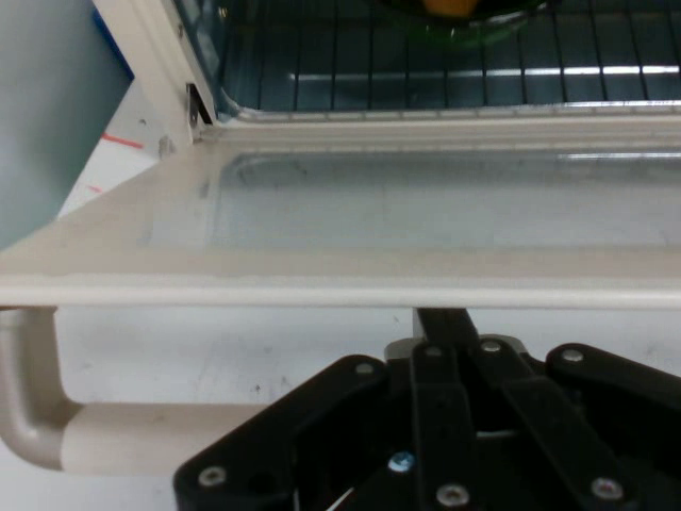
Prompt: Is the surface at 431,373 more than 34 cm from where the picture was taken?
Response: No

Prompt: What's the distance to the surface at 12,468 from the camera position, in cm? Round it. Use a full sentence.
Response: Seen from the camera, the surface at 12,468 lies at a depth of 37 cm.

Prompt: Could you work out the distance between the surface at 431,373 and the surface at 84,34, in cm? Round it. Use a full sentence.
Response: The direct distance between the surface at 431,373 and the surface at 84,34 works out to 60 cm.

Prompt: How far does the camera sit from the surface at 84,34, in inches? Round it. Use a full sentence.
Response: Seen from the camera, the surface at 84,34 lies at a depth of 24 in.

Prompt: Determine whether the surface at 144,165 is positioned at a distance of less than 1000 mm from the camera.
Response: Yes

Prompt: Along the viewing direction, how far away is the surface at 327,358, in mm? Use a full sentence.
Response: The z-distance from the camera to the surface at 327,358 is 382 mm.

